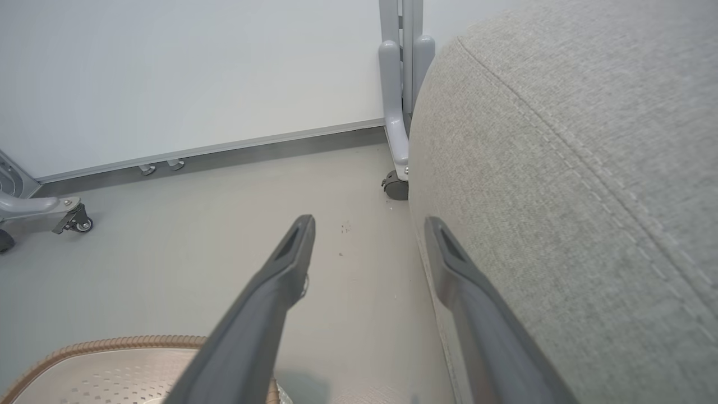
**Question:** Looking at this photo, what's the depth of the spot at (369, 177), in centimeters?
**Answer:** around 60.2 cm

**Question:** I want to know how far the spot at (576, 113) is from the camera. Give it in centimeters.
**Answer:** around 12.5 cm

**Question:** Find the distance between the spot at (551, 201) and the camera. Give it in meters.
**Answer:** around 0.118 m

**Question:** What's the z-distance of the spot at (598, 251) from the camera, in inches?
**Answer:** around 3.8 in

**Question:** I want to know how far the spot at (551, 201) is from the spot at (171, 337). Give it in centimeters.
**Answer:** around 33.3 cm

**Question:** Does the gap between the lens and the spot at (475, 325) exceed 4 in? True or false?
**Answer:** false

